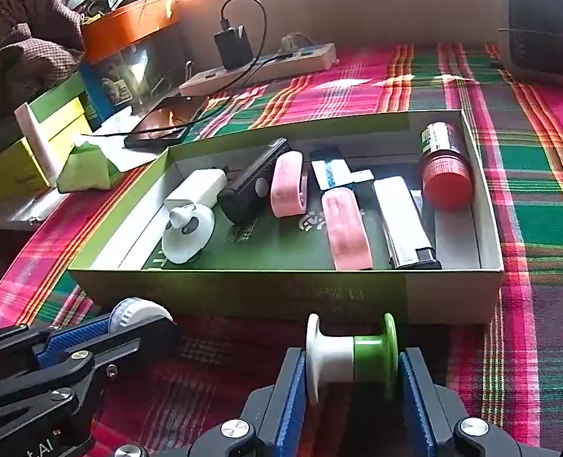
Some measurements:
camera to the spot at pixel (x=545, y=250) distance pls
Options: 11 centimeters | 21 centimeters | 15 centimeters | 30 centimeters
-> 15 centimeters
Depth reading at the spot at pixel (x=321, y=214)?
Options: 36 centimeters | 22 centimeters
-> 22 centimeters
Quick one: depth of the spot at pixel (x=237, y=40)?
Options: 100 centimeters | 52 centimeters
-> 52 centimeters
